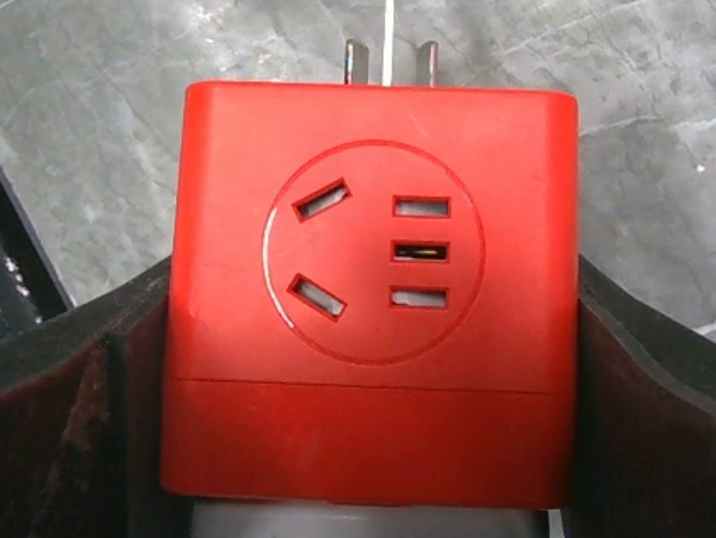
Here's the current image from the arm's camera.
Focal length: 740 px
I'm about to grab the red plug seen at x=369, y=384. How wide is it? 5.8 cm
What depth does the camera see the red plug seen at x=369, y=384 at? 10.2 cm
